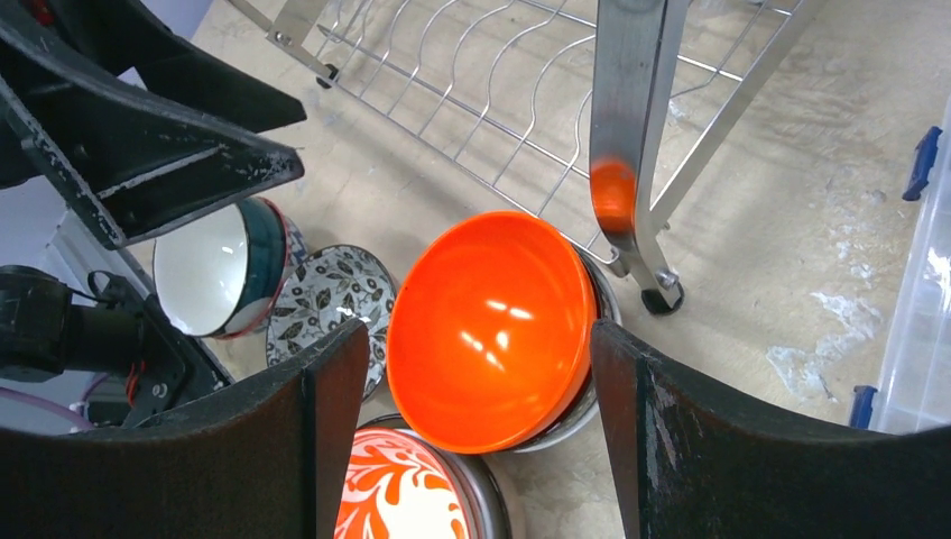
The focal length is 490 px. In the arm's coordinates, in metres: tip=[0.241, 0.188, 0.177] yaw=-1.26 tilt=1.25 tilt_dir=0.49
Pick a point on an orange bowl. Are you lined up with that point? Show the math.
Orange bowl: pixel (494, 311)
Going straight down, the gripper lands at: (562, 357)
Gap right in the picture: about -0.044 m
Gap up in the picture: about 0.030 m
Picture right, in the arm's axes = (cos(yaw), sin(yaw)) = (cos(-1.26), sin(-1.26)) = (0.306, -0.952)
Picture up, in the arm's axes = (-sin(yaw), cos(yaw)) = (0.952, 0.306)
Move = gap right * picture right + gap up * picture up = -0.044 * (0.306, -0.952) + 0.030 * (0.952, 0.306) = (0.015, 0.051) m
Goal = tip + move = (0.241, 0.188) + (0.015, 0.051) = (0.256, 0.239) m
Length of the move = sqrt(0.015^2 + 0.051^2) = 0.053 m
Lined up (within 0.02 m)? 0.053 >= 0.02, so no
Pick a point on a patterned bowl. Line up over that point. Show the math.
Patterned bowl: pixel (338, 289)
Going straight down, the gripper lands at: (562, 357)
Gap right in the picture: about -0.173 m
Gap up in the picture: about 0.064 m
Picture right, in the arm's axes = (cos(yaw), sin(yaw)) = (cos(-1.26), sin(-1.26)) = (0.306, -0.952)
Picture up, in the arm's axes = (-sin(yaw), cos(yaw)) = (0.952, 0.306)
Move = gap right * picture right + gap up * picture up = -0.173 * (0.306, -0.952) + 0.064 * (0.952, 0.306) = (0.008, 0.184) m
Goal = tip + move = (0.241, 0.188) + (0.008, 0.184) = (0.249, 0.372) m
Length of the move = sqrt(0.008^2 + 0.184^2) = 0.184 m
Lined up already (within 0.02 m)? 0.184 >= 0.02, so no
